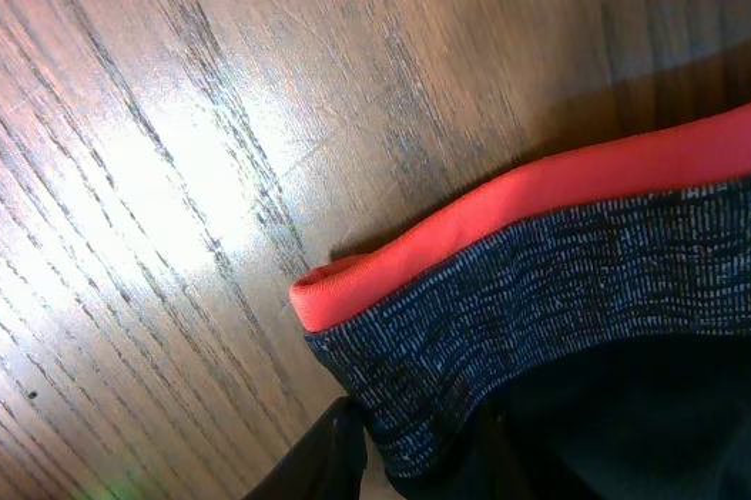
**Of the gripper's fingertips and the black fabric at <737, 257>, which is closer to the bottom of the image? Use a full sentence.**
The gripper's fingertips are closer to the bottom edge than the black fabric at <737, 257>.

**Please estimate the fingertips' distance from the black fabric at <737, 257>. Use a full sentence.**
The gap between the jaw tips and the black fabric at <737, 257> is about 7.3 centimetres.

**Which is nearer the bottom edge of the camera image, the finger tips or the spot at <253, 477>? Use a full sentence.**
The spot at <253, 477> is nearer the bottom of the camera image than the finger tips.

